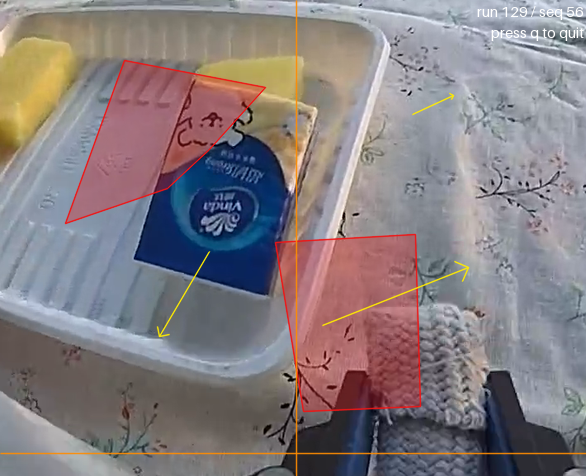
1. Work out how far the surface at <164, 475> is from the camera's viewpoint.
About 16.6 cm
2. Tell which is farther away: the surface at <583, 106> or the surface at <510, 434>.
The surface at <583, 106>
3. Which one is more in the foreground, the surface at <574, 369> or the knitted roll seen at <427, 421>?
The knitted roll seen at <427, 421>
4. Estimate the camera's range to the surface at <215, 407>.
About 17.8 cm
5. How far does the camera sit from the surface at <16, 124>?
About 25.2 cm
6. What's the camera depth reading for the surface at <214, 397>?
About 18.0 cm
